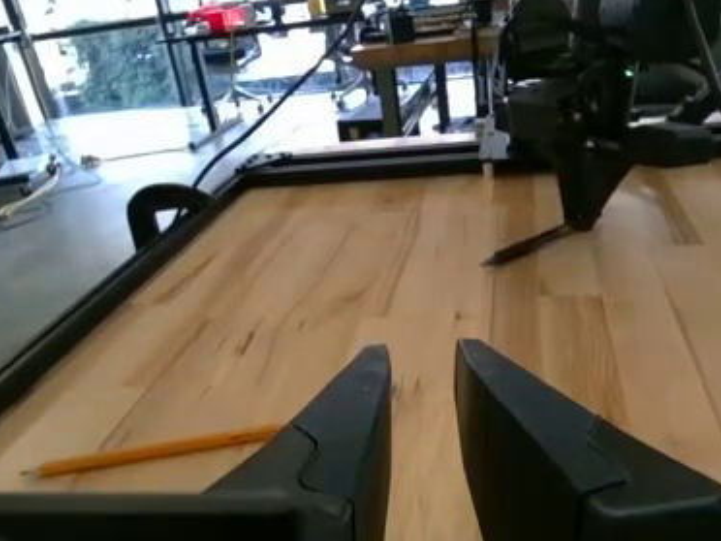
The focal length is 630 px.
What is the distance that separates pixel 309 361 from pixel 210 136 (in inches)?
156.38

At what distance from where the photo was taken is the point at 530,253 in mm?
531

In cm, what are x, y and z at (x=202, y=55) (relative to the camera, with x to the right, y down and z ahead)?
(-99.4, -135.4, 392.6)

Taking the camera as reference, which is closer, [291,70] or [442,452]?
[442,452]

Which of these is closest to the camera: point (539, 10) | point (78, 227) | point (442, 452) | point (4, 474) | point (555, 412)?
point (555, 412)

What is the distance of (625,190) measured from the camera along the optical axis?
62.0cm

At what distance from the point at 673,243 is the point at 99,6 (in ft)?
14.213

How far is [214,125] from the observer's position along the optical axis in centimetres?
413.1

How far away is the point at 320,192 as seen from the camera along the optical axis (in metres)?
0.754

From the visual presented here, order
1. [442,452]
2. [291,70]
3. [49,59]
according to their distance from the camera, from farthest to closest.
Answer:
[49,59] → [291,70] → [442,452]

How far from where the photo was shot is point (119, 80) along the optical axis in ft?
13.834

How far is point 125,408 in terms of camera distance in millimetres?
414

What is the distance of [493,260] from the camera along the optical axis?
20.76 inches

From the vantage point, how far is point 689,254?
1.598ft

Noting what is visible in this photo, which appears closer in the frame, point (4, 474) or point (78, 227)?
point (4, 474)

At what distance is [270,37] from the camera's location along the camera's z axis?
12.251 ft

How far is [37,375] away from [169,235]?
227 millimetres

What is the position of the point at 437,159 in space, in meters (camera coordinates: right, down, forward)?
(0.091, -0.131, 0.745)

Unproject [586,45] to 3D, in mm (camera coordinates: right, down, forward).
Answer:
(175, -174, 482)

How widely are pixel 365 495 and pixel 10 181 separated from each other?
463.0 cm

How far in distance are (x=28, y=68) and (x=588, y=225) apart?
4681 millimetres

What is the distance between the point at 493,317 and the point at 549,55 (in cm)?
31.0

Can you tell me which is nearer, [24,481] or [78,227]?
[24,481]
